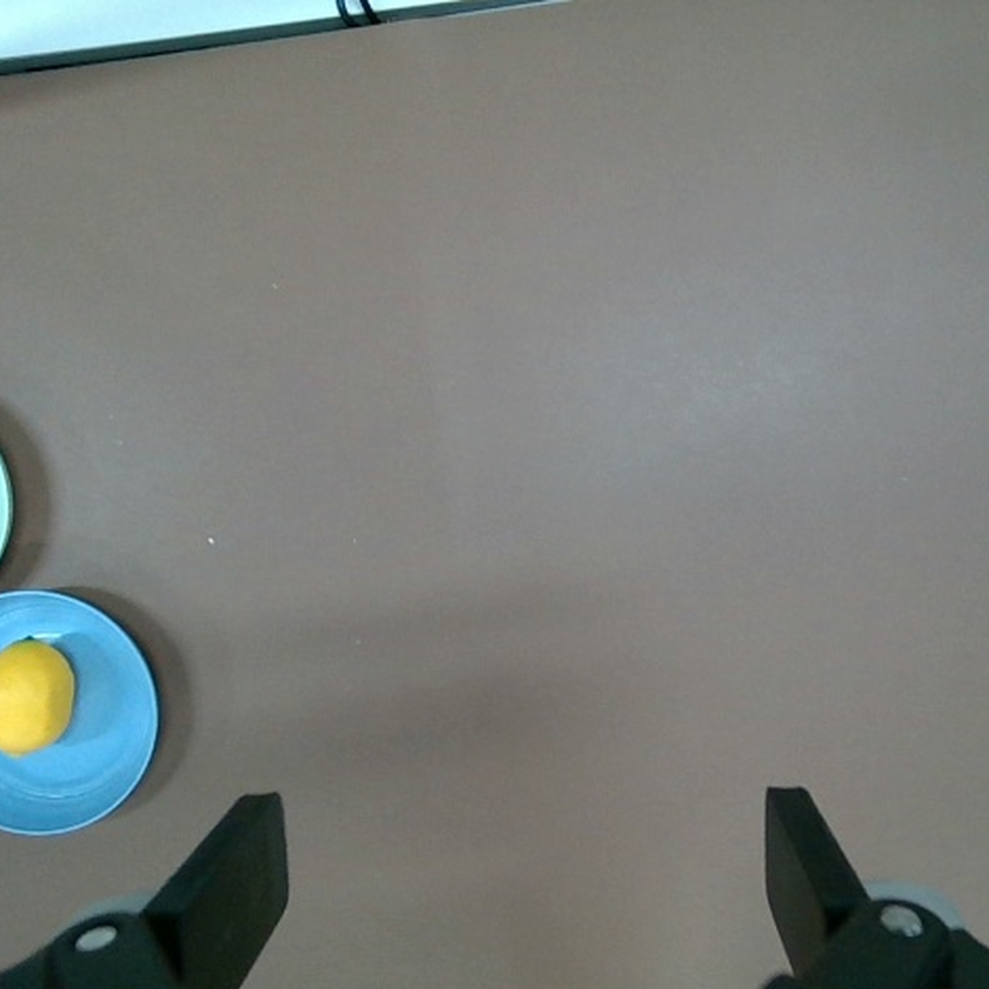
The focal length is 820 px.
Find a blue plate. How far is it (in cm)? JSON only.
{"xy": [108, 773], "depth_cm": 66.5}
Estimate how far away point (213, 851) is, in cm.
12.6
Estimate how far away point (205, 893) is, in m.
0.12
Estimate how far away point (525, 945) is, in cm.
67.8
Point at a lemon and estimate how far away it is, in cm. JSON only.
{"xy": [26, 697], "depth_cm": 60.8}
